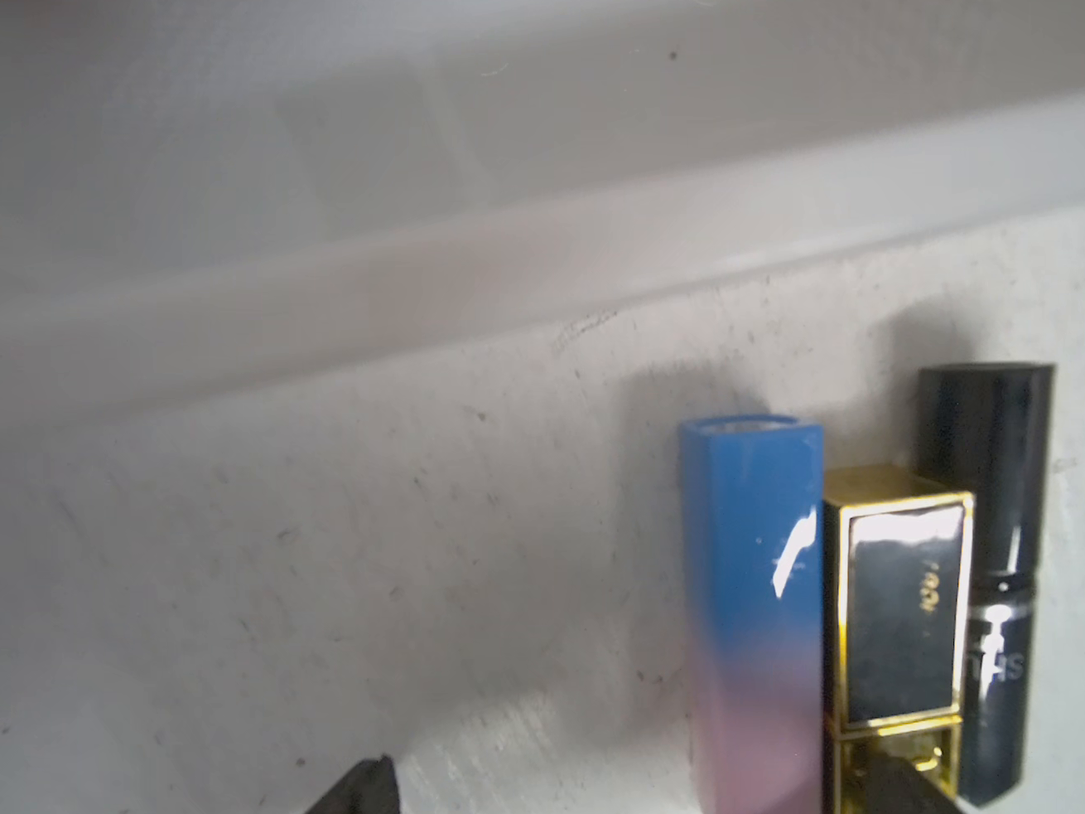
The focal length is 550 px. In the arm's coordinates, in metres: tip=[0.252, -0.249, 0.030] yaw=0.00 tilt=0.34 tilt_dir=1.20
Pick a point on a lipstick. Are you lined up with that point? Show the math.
Lipstick: pixel (981, 404)
Where the gripper would land: (592, 711)
Gap right in the picture ≈ 0.067 m
Gap up in the picture ≈ 0.058 m
Picture right, in the arm's axes = (cos(yaw), sin(yaw)) = (cos(0.00), sin(0.00)) = (1.000, 0.000)
Picture up, in the arm's axes = (-sin(yaw), cos(yaw)) = (0.000, 1.000)
Move = gap right · picture right + gap up · picture up = 0.067 · (1.000, 0.000) + 0.058 · (0.000, 1.000) = (0.067, 0.058) m
New position = tip + move = (0.252, -0.249) + (0.067, 0.058) = (0.319, -0.191) m
Distance to move = √(0.067² + 0.058²) = 0.089 m
Lined up (within 0.02 m)? 0.089 ≥ 0.02, so no
